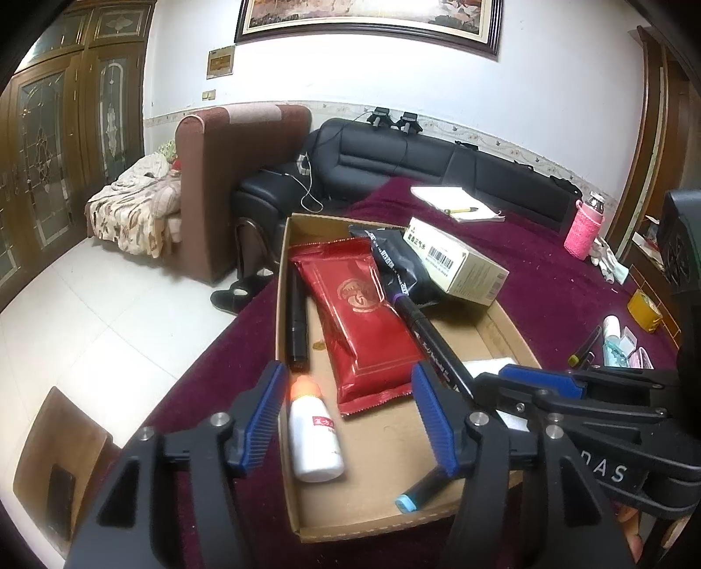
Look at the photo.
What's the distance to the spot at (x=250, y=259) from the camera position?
The range from the camera to the spot at (x=250, y=259) is 1.38 metres.

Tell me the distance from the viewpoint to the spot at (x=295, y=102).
The estimated depth of the spot at (x=295, y=102) from the camera is 1.55 metres.

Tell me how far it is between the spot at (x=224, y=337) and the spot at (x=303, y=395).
The actual distance between the spot at (x=224, y=337) and the spot at (x=303, y=395) is close to 0.10 metres.

